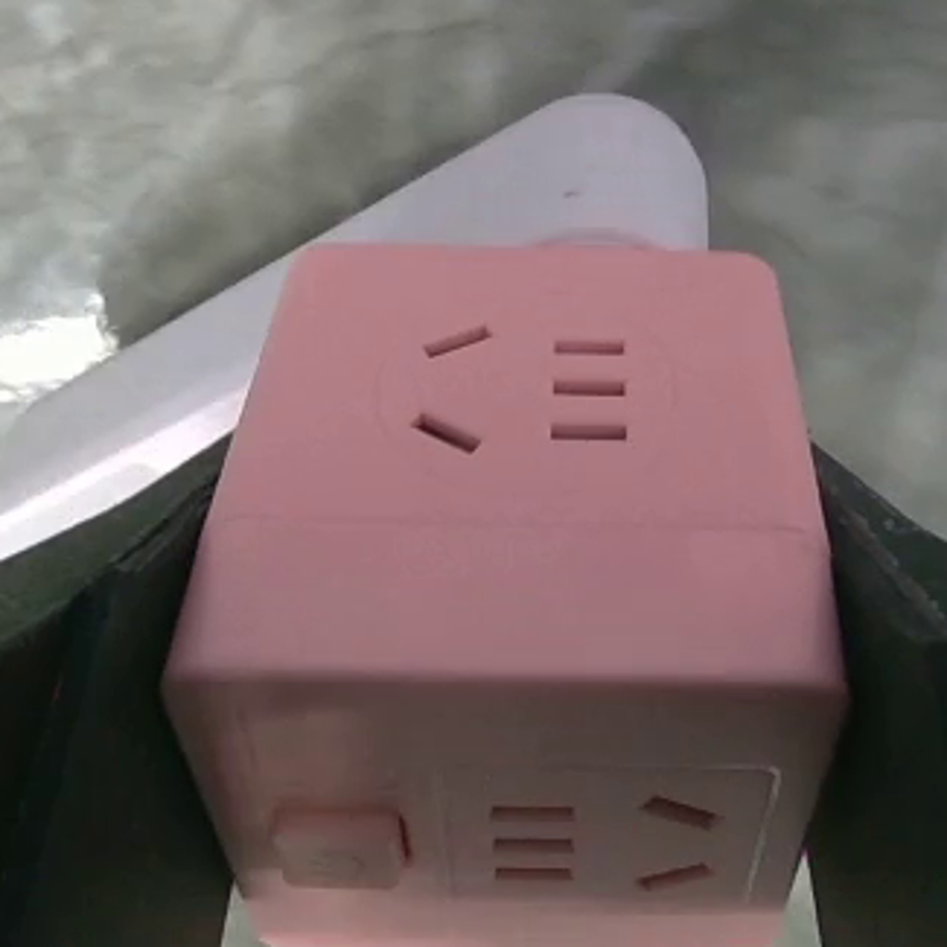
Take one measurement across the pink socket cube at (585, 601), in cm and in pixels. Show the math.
Real size ≈ 5.7 cm
Edges: (187, 601), (831, 601)
Apparent size = 831 − 187 = 644 px
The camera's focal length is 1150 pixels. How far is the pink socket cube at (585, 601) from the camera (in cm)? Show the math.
Distance = focal length × real size / apparent size = 1150 × 5.7 / 644 = 10.2 cm
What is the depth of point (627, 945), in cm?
12.2
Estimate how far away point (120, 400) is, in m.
0.20
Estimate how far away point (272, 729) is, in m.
0.10
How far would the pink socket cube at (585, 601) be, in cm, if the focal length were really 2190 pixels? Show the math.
Distance = focal length × real size / apparent size = 2190 × 5.7 / 644 = 19.4 cm
